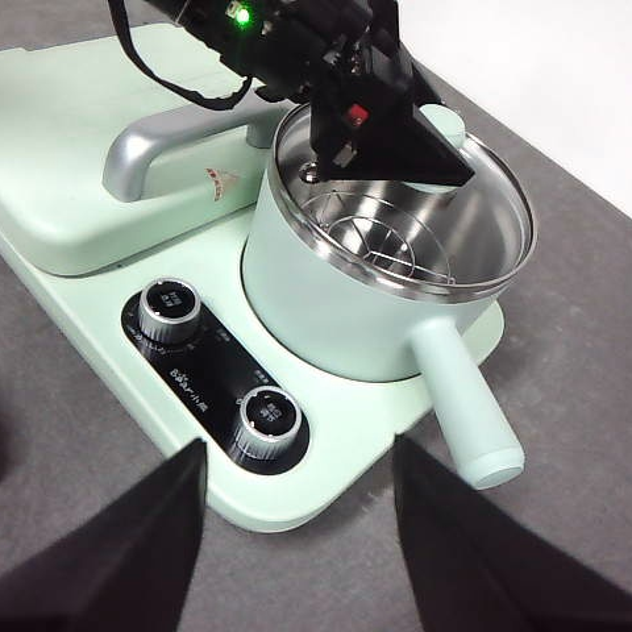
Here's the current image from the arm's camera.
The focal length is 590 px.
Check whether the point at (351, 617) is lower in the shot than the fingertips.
Yep.

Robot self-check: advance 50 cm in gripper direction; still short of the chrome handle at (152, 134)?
nope

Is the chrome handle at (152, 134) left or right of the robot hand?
Left for the chrome handle at (152, 134).

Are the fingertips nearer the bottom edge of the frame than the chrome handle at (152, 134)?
Yep.

